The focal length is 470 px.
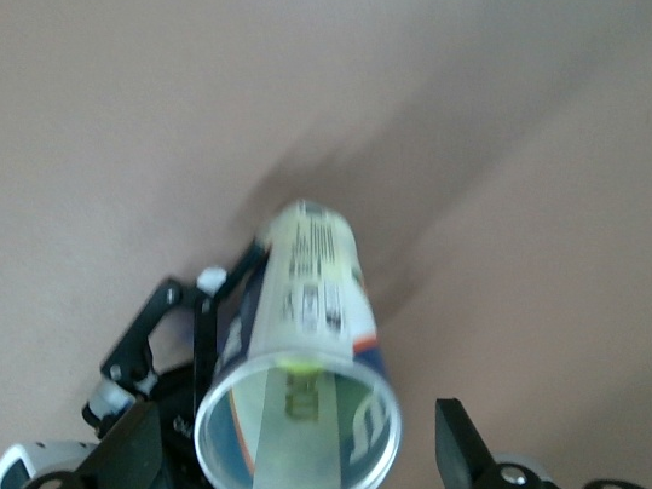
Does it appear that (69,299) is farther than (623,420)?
No

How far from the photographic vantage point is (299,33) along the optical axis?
31.2 cm

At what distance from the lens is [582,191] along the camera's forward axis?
1.164 feet

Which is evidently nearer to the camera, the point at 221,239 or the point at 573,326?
the point at 221,239

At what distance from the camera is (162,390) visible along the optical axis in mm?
246

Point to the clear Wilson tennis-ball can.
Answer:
[303,364]

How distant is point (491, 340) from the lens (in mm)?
399

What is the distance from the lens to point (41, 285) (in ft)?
1.206

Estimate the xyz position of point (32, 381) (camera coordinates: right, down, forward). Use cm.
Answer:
(-25.0, 11.7, 39.8)

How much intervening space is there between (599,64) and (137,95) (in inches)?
12.75

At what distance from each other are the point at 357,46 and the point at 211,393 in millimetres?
247

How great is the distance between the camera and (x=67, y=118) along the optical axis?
326mm

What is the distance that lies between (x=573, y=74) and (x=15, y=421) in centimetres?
53.4

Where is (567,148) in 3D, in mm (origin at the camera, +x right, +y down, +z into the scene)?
(179, -71, 343)

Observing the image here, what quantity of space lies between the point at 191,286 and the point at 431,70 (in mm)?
216

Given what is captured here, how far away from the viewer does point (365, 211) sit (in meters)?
0.356

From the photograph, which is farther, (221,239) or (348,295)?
(221,239)

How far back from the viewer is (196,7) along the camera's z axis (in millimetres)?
305
